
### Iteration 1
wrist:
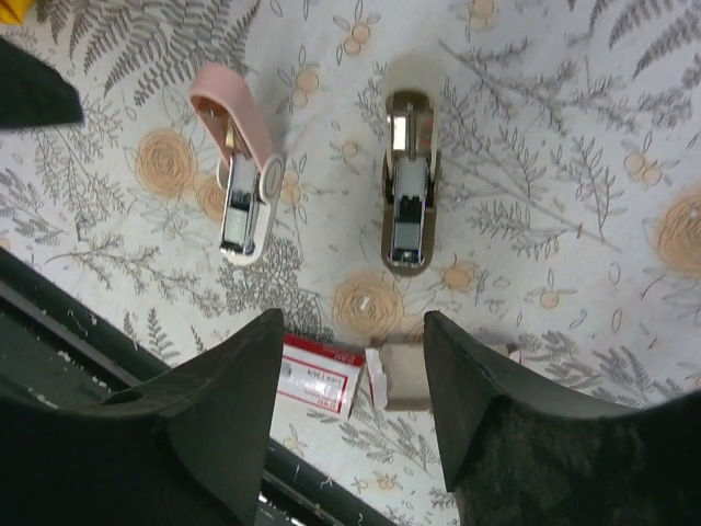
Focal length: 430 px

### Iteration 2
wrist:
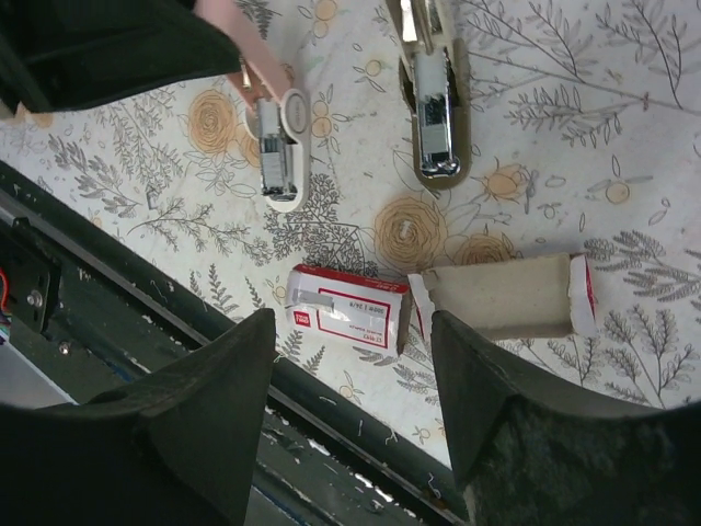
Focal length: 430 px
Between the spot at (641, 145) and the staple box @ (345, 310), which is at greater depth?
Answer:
The staple box @ (345, 310)
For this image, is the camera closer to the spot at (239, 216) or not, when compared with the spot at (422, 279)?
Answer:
No
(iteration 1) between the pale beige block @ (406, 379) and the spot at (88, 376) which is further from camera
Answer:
The spot at (88, 376)
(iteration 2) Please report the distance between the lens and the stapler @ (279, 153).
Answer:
23.4 cm
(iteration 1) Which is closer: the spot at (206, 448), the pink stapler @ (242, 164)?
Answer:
The spot at (206, 448)
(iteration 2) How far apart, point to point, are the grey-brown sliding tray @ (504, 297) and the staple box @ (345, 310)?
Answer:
8.2 cm
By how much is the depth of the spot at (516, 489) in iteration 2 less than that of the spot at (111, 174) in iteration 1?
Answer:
19.1 cm
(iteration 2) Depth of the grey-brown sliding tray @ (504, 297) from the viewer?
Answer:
21.3 cm
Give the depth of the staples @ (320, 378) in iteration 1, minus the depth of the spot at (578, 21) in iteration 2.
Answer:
5.5 cm
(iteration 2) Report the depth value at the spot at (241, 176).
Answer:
26.9 cm
